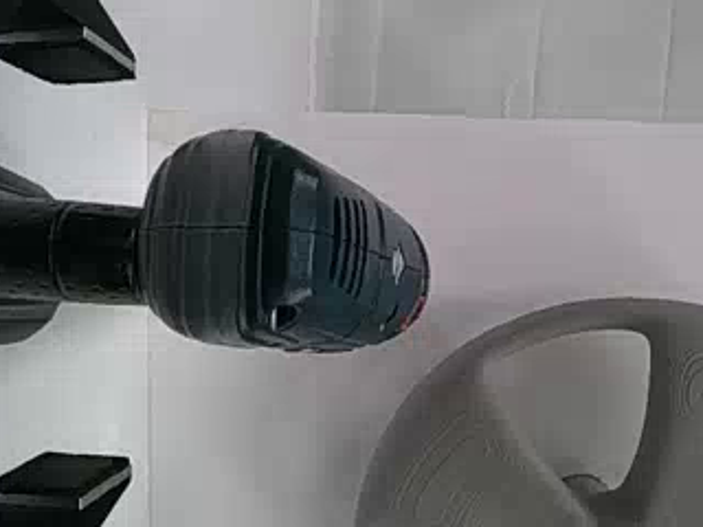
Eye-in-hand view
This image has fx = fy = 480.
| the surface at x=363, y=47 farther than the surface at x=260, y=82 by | 30.5 centimetres |
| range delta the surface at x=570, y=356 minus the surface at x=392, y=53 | -56.2 centimetres |
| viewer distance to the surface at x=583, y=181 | 29.0 centimetres |
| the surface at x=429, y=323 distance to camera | 30.6 centimetres |
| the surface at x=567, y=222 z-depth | 29.3 centimetres |
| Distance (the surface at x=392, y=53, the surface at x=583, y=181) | 66.5 centimetres |
